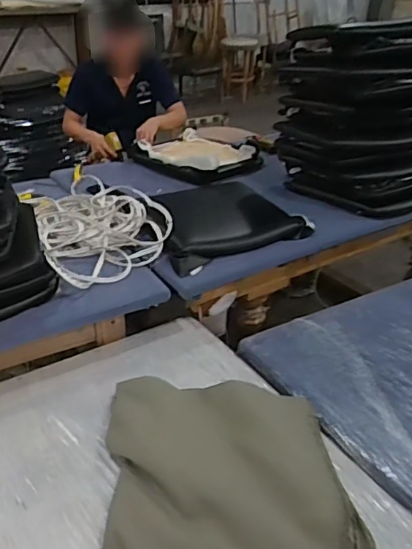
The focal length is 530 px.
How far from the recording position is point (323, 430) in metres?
1.17

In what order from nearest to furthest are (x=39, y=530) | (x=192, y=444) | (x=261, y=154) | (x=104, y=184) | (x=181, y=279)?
1. (x=39, y=530)
2. (x=192, y=444)
3. (x=181, y=279)
4. (x=104, y=184)
5. (x=261, y=154)

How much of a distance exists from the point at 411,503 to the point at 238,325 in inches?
32.24

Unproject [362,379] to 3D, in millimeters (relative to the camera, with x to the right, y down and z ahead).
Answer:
(383, 259, 1308)

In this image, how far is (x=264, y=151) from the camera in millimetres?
2261

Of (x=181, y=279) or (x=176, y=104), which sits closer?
(x=181, y=279)

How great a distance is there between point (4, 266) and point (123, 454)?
52.7 centimetres

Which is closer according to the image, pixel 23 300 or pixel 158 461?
pixel 158 461

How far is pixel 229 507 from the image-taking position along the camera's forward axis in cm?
95.1

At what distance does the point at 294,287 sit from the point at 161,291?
4.541 feet

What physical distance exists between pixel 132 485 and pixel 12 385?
1.484 feet

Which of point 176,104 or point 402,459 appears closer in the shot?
point 402,459

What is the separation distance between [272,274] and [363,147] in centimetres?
51.1

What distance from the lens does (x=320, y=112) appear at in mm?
1833

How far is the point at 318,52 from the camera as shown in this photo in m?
1.76

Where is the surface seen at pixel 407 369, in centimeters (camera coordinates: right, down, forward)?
(50.7, 24.0, 135.5)

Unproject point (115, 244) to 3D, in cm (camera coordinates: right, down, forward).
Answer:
(-27.1, -9.0, 156.0)

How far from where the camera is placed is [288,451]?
1068 mm

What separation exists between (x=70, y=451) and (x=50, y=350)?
343mm

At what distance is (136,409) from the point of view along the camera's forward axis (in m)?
1.14

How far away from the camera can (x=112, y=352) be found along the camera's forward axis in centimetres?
137.6

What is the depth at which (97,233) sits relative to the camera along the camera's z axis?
160.2cm

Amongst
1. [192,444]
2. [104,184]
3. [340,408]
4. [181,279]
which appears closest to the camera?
[192,444]
